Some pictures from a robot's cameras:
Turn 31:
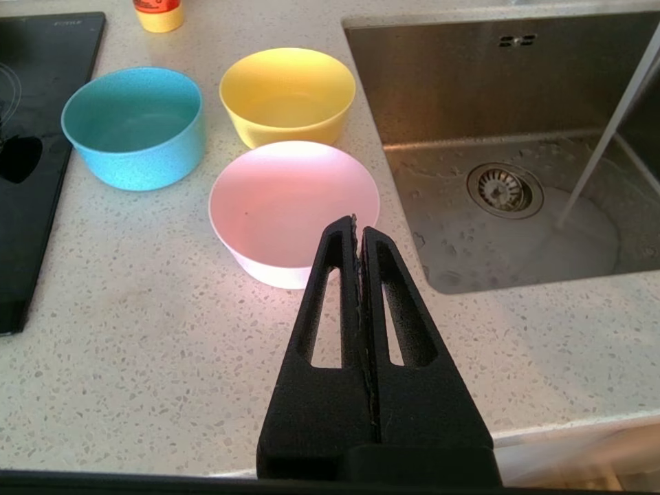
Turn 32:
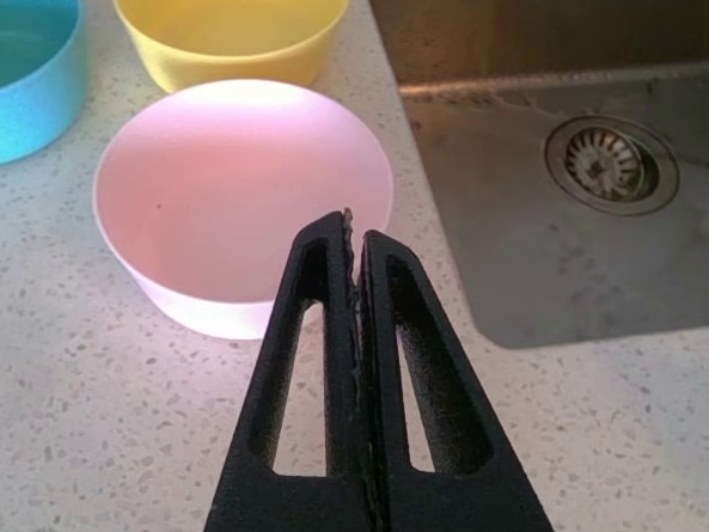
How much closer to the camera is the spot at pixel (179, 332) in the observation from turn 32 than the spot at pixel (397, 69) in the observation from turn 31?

31.6 cm.

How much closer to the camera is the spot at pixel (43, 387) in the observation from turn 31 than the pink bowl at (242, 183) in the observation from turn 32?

8.8 cm.

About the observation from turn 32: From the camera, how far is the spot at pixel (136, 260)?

32.4 cm.

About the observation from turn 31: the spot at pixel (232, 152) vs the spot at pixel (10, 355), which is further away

The spot at pixel (232, 152).

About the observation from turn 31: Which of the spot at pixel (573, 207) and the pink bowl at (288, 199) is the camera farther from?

The spot at pixel (573, 207).

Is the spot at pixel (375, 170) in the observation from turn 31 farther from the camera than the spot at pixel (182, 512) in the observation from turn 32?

Yes.

